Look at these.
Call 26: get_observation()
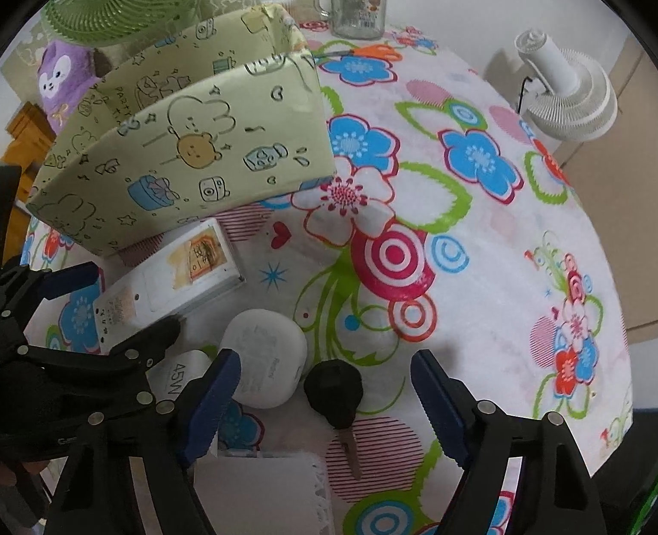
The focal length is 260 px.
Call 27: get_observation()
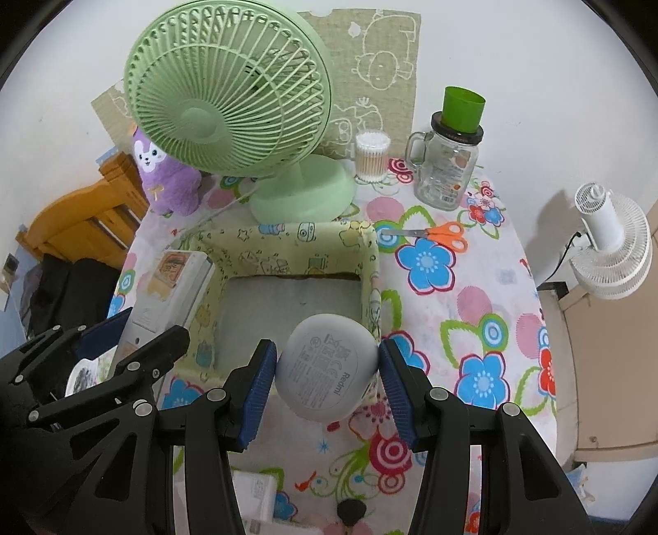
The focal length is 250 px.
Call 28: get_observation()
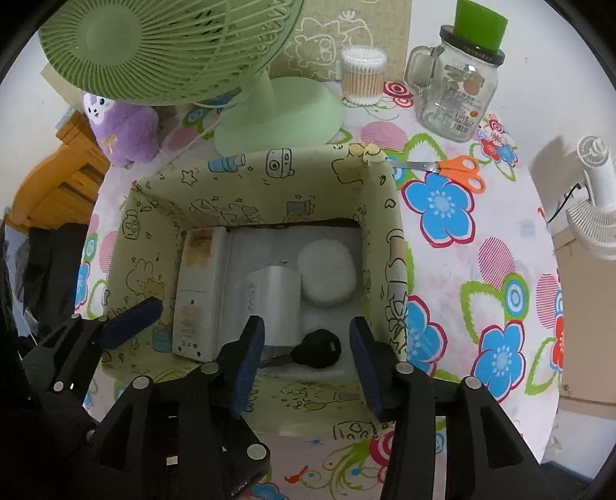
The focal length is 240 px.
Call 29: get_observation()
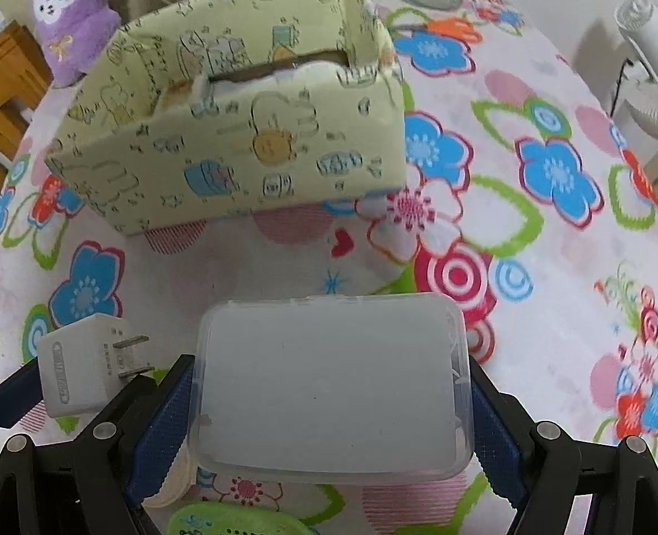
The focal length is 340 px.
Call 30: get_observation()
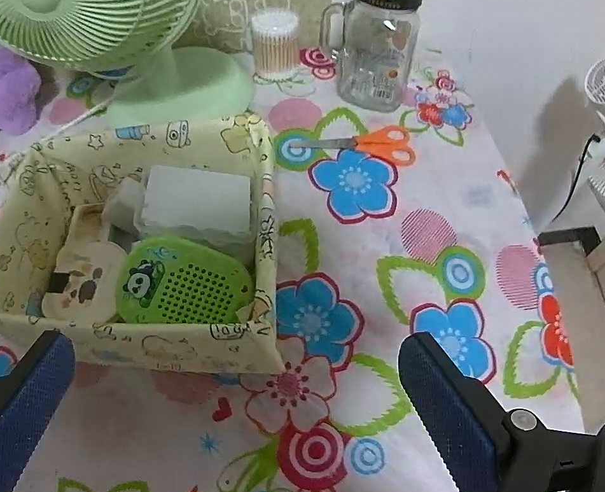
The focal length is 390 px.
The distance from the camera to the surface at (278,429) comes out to two hundred fifty-five millimetres.
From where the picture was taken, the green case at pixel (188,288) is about two hundred fifty-seven millimetres away.
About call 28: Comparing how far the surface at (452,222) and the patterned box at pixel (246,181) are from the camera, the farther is the surface at (452,222).
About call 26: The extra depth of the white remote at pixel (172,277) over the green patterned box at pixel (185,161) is twenty-four millimetres.
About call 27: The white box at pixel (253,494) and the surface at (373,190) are four hundred forty-two millimetres apart.
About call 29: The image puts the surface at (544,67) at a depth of two hundred sixty-six millimetres.
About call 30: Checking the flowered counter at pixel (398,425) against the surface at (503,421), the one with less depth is the surface at (503,421).
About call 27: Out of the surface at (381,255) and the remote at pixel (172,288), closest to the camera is the remote at pixel (172,288).
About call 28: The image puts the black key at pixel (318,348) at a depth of one hundred seventy millimetres.
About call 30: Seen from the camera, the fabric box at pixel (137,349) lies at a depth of two hundred millimetres.
